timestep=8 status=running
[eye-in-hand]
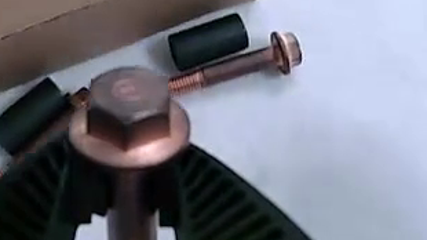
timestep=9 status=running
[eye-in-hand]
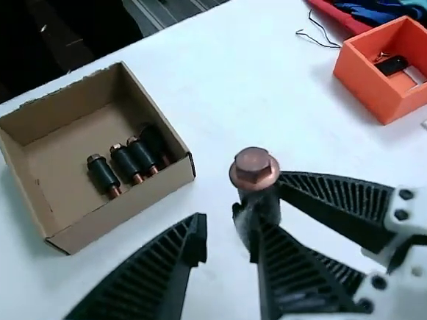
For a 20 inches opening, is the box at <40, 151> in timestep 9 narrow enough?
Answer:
yes
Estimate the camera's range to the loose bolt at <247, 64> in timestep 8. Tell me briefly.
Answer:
The loose bolt at <247, 64> in timestep 8 sits 11.1 inches from the camera.
